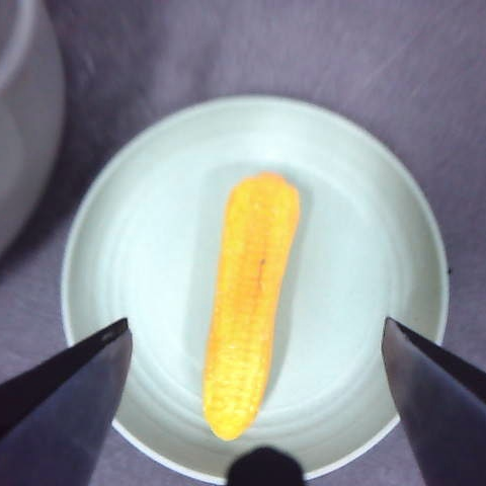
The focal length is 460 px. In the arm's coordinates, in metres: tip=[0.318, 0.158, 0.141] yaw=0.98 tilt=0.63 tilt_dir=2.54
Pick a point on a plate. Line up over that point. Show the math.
Plate: pixel (372, 213)
Spot straight below the gripper: (254, 342)
Offset right in the image ≈ 0.067 m
Offset up in the image ≈ 0.075 m
Image right, in the arm's axes = (cos(yaw), sin(yaw)) = (cos(0.98), sin(0.98)) = (0.557, 0.830)
Image up, in the arm's axes = (-sin(yaw), cos(yaw)) = (-0.830, 0.557)
Move = offset right × image right + offset up × image up = 0.067 × (0.557, 0.830) + 0.075 × (-0.830, 0.557) = (-0.025, 0.097) m
Target = tip + move = (0.318, 0.158) + (-0.025, 0.097) = (0.293, 0.255) m
Length of the move = √((-0.025)² + 0.097²) = 0.100 m
Lined up before moving (within 0.02 m)? 0.100 ≥ 0.02, so no
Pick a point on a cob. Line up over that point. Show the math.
Cob: pixel (251, 304)
Spot straight below the gripper: (254, 342)
Offset right in the image ≈ -0.001 m
Offset up in the image ≈ 0.018 m
Image right, in the arm's axes = (cos(yaw), sin(yaw)) = (cos(0.98), sin(0.98)) = (0.557, 0.830)
Image up, in the arm's axes = (-sin(yaw), cos(yaw)) = (-0.830, 0.557)
Move = offset right × image right + offset up × image up = -0.001 × (0.557, 0.830) + 0.018 × (-0.830, 0.557) = (-0.015, 0.009) m
Target = tip + move = (0.318, 0.158) + (-0.015, 0.009) = (0.303, 0.167) m
Length of the move = √((-0.015)² + 0.009²) = 0.017 m
Lined up before moving (within 0.02 m)? 0.017 < 0.02, so yes
